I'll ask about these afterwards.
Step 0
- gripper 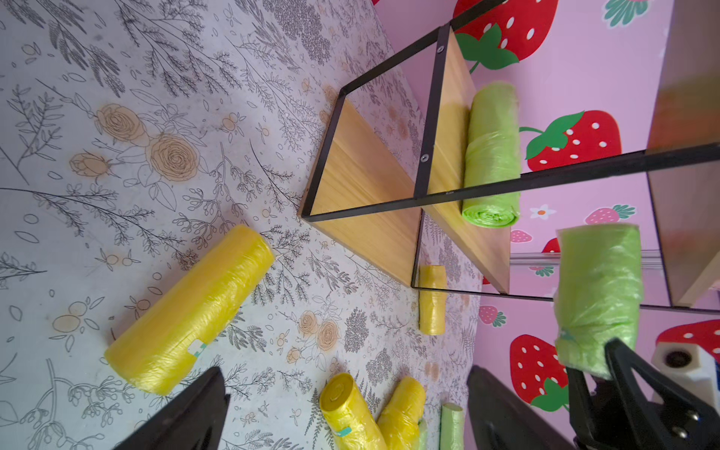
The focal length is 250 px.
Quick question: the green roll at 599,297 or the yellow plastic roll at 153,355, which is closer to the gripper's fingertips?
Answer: The yellow plastic roll
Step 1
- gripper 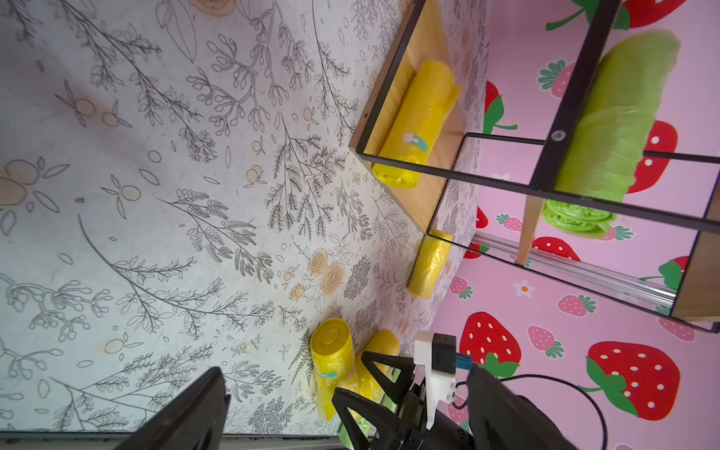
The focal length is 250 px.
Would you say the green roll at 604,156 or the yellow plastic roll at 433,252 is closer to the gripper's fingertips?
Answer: The green roll
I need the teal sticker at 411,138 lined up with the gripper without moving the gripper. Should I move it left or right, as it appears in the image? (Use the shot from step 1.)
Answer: Left
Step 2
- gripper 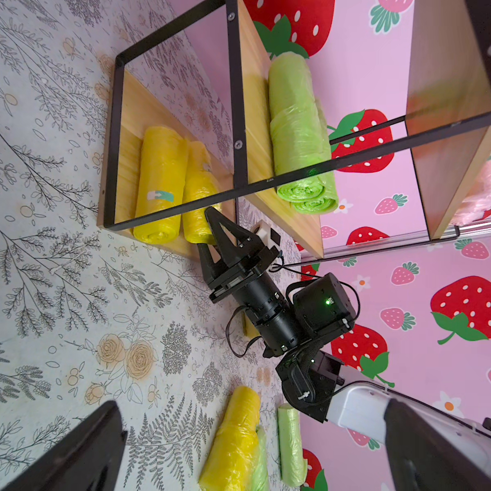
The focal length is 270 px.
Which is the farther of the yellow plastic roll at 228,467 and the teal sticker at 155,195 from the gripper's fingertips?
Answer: The yellow plastic roll
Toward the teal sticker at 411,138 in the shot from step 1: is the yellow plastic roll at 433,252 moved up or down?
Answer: Up
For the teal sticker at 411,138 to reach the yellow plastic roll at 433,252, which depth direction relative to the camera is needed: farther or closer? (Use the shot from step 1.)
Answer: Farther
